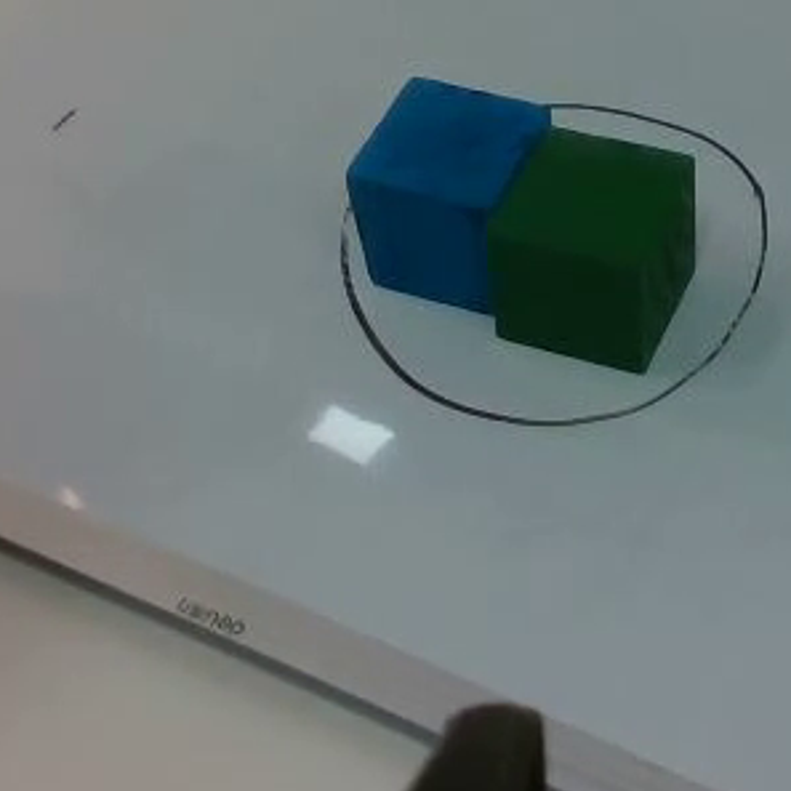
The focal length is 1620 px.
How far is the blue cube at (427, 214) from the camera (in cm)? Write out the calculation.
True size ≈ 6.7 cm
Opposite edges: (403, 291), (467, 88)
Apparent size = √((467 - 403)² + (291 - 88)²) = 213 px
Depth = focal length × true size / apparent size = 1620 × 6.7 / 213 = 51.0 cm
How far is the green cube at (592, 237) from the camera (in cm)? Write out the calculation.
True size ≈ 6.6 cm
Opposite edges: (566, 353), (615, 140)
Apparent size = √((615 - 566)² + (353 - 140)²) = 219 px
Depth = focal length × true size / apparent size = 1620 × 6.6 / 219 = 48.8 cm
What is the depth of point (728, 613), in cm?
43.6
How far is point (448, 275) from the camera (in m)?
0.501
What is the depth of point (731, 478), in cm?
46.7
